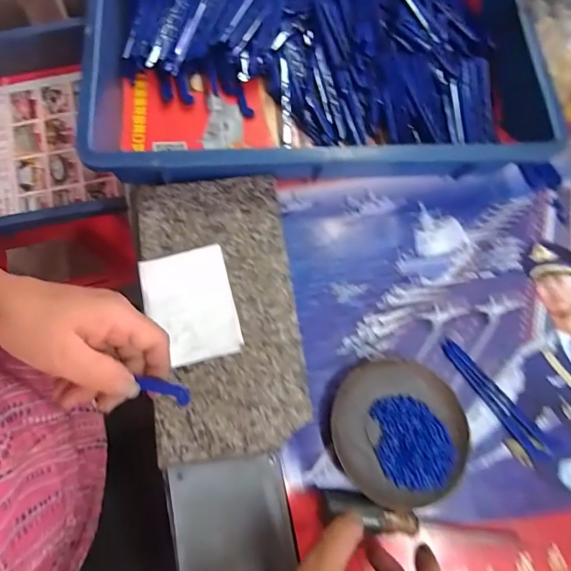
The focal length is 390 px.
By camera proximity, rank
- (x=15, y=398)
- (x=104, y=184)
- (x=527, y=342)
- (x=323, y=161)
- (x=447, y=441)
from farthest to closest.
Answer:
(x=104, y=184), (x=527, y=342), (x=447, y=441), (x=323, y=161), (x=15, y=398)

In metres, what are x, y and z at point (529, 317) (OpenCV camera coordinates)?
(0.230, 0.027, 0.413)

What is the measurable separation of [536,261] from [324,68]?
0.295 meters

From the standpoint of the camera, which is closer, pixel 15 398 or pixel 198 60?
pixel 15 398

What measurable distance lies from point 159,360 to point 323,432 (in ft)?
0.557

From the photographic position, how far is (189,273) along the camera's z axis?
0.339 metres

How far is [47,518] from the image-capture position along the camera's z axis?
0.286m

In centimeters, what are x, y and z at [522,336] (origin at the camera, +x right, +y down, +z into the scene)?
(22.1, 4.5, 40.9)

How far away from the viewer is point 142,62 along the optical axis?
0.371 metres

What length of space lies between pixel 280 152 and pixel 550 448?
35.3 cm

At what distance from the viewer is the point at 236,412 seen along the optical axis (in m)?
0.335

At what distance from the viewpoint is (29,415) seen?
0.934ft

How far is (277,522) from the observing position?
1.108ft

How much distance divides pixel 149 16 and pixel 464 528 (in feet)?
1.908

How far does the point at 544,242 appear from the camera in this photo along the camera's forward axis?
43.0cm

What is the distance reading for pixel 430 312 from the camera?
400 mm

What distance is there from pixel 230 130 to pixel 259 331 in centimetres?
21.7

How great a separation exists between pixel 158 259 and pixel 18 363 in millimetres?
136

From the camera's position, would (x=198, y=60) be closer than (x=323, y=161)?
No

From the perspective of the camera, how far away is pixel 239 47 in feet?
1.259

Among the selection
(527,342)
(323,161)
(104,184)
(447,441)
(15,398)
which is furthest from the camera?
(104,184)

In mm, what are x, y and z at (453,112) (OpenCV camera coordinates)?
(173, -184, 414)

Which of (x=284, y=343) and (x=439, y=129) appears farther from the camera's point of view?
(x=439, y=129)
